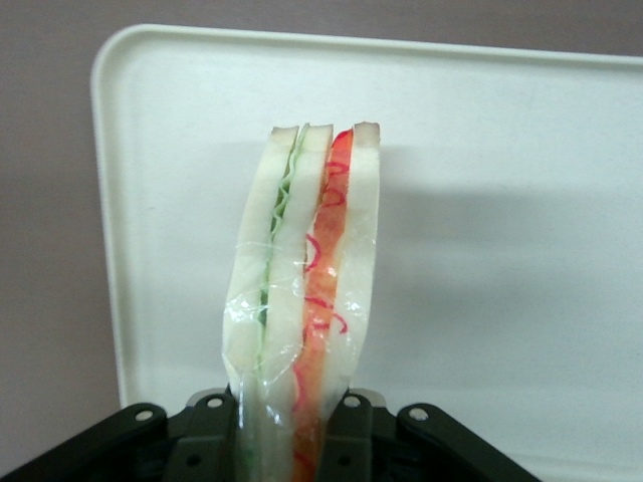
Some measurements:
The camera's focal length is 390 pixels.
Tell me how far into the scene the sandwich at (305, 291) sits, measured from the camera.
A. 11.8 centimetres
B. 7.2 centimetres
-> A
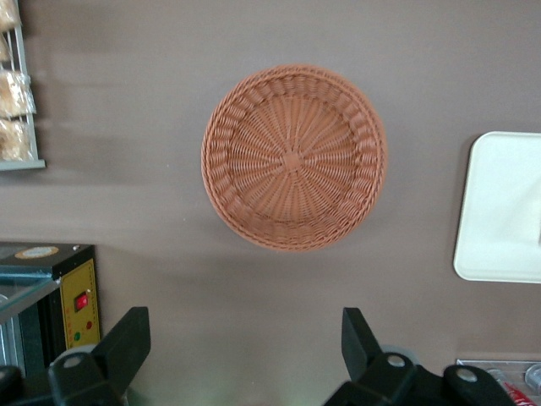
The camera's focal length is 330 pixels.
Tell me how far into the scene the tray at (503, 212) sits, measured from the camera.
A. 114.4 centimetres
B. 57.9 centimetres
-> B
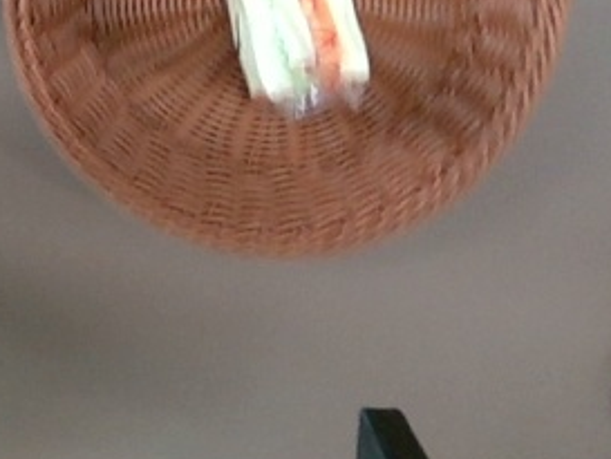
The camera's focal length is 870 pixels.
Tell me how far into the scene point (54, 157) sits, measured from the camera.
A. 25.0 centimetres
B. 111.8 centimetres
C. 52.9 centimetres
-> C
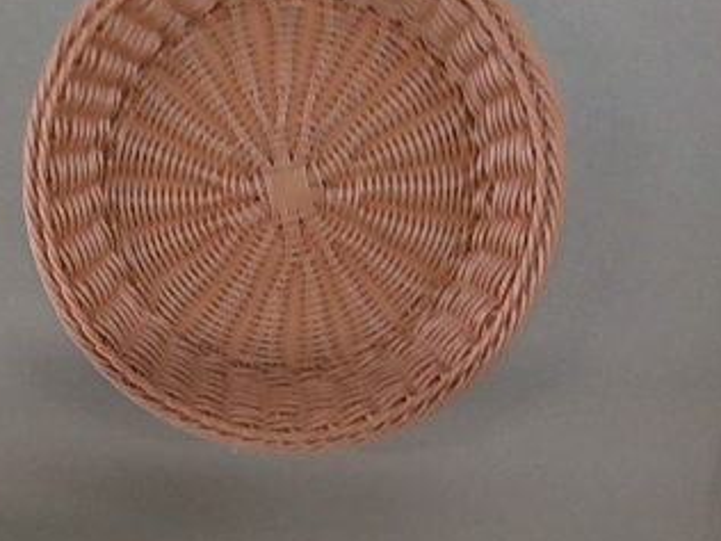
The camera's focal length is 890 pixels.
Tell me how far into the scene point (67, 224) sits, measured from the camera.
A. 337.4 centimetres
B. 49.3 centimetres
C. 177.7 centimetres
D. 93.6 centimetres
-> B
